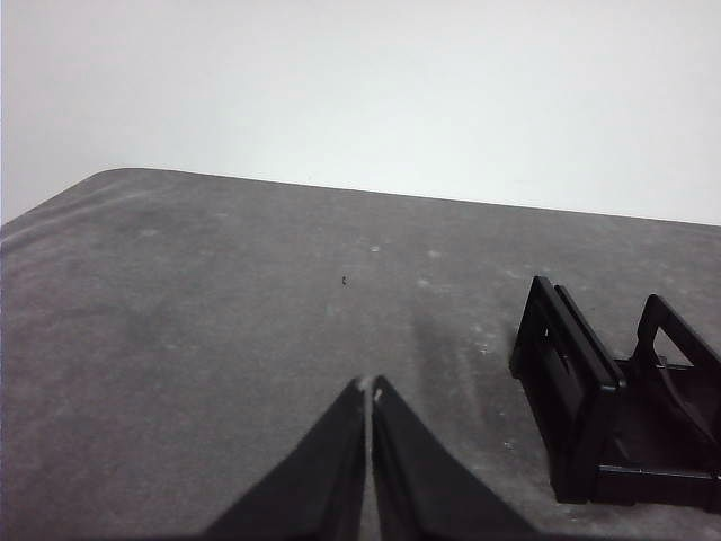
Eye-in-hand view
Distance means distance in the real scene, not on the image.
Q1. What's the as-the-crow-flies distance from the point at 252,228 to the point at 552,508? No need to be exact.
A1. It's about 41 cm.

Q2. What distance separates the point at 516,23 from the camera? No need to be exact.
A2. Roughly 62 cm.

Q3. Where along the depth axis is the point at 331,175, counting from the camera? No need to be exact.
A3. The depth is 71 cm.

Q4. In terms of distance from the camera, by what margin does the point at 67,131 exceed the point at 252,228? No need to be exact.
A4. Roughly 12 cm.

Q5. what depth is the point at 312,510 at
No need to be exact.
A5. Roughly 7 cm from the viewpoint.

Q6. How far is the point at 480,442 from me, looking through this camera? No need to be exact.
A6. The point at 480,442 sits about 31 cm away.

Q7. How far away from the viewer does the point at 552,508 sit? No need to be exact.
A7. Somewhere near 27 cm.

